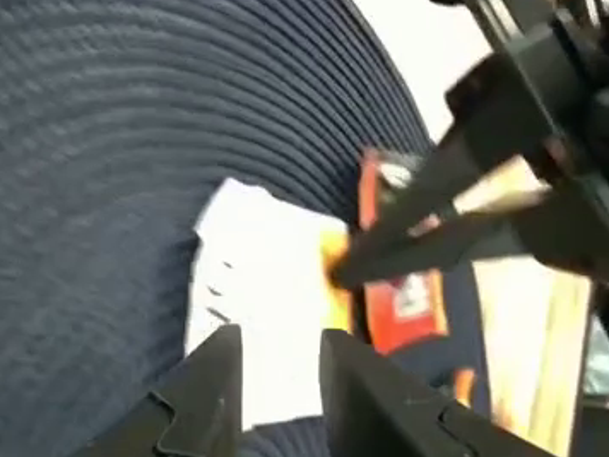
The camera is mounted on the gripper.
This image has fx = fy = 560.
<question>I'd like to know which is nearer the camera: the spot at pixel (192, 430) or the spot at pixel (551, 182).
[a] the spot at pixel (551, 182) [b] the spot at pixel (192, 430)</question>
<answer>b</answer>
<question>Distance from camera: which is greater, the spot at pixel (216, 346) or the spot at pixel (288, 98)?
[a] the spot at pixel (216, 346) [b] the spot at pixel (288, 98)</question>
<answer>b</answer>
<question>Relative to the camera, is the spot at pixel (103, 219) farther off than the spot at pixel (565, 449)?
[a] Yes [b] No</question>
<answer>b</answer>
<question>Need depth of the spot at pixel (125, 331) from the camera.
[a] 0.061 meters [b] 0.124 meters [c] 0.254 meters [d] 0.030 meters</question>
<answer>b</answer>
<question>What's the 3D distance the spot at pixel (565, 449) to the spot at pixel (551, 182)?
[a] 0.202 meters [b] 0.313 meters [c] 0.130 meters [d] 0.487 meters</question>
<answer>b</answer>
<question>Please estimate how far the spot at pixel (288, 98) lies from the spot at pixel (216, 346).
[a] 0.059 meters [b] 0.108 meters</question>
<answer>b</answer>
